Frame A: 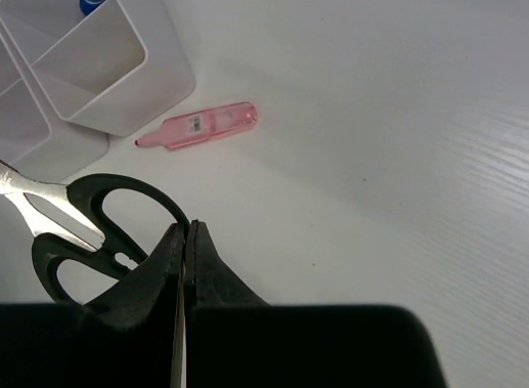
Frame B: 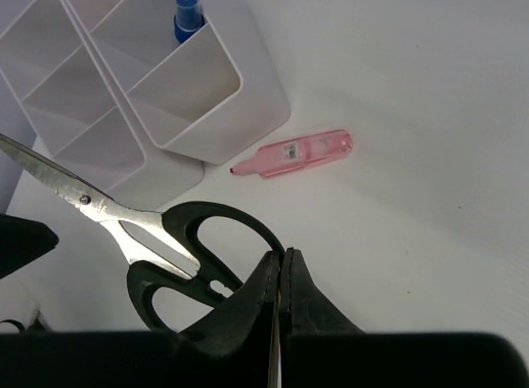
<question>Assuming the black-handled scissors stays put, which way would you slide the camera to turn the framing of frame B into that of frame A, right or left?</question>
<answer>right</answer>
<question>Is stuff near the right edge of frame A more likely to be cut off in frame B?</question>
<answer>yes</answer>
